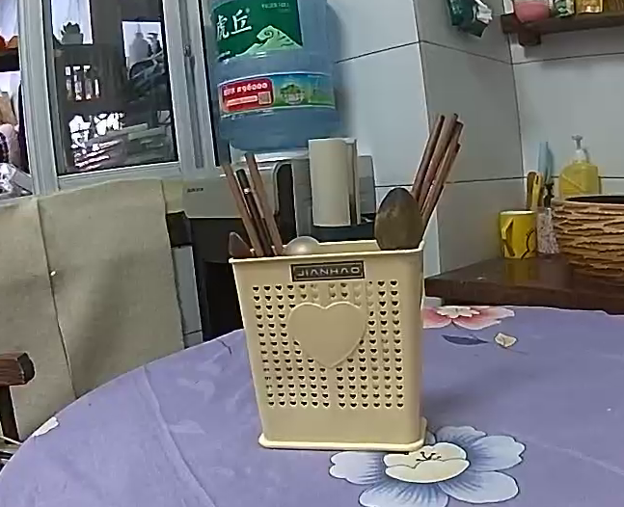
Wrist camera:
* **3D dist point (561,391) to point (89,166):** 3.7 ft
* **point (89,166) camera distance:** 4.2 ft
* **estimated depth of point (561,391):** 1.7 ft
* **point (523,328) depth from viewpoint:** 2.4 ft
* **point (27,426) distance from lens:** 3.6 ft
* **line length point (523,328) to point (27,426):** 3.2 ft
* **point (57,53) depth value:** 4.0 ft
